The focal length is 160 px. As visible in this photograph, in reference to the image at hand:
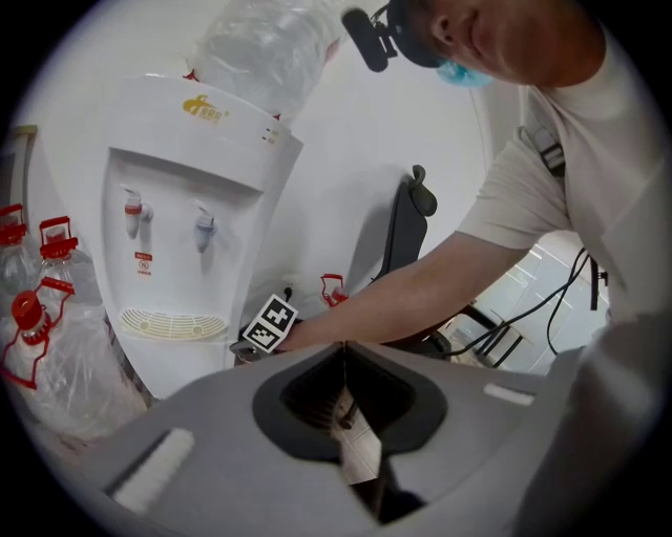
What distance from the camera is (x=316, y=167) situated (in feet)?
1.621

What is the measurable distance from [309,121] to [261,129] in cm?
36.8

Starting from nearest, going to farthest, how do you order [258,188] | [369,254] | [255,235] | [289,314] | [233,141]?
1. [233,141]
2. [258,188]
3. [255,235]
4. [289,314]
5. [369,254]

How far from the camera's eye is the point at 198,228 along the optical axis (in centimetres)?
19.4

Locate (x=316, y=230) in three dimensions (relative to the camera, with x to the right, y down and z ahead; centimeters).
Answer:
(-8.7, -15.1, 63.2)

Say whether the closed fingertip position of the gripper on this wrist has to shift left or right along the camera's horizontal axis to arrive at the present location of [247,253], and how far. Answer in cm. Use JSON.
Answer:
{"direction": "left", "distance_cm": 16.7}

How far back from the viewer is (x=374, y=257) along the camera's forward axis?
92.3 centimetres

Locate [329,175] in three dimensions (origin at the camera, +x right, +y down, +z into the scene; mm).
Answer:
(-32, -336, 533)

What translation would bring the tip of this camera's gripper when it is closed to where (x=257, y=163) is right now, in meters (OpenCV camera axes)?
(-0.118, -0.197, 0.071)

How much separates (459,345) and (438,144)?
106.93 inches

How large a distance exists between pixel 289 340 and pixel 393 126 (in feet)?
2.836

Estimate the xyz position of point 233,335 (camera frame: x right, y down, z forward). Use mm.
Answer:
(-248, 163, 321)

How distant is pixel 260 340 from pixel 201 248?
200mm

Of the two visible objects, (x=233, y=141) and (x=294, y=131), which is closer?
(x=233, y=141)

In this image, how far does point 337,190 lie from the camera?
0.583 m

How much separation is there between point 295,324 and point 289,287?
1.350ft

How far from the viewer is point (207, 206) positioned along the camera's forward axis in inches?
7.26

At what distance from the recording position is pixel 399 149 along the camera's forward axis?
24.04 inches

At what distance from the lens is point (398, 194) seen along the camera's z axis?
572 mm

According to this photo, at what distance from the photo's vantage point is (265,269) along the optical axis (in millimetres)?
603

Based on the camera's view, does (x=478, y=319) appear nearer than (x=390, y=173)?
Yes

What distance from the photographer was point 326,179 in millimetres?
537

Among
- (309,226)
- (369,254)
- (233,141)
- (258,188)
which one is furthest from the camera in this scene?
(369,254)

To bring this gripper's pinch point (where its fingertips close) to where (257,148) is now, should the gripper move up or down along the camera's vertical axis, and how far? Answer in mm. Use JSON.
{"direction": "up", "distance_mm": 213}

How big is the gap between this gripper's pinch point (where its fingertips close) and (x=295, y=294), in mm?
683

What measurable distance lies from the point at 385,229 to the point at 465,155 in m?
1.011

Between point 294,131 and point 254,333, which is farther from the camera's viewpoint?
point 294,131
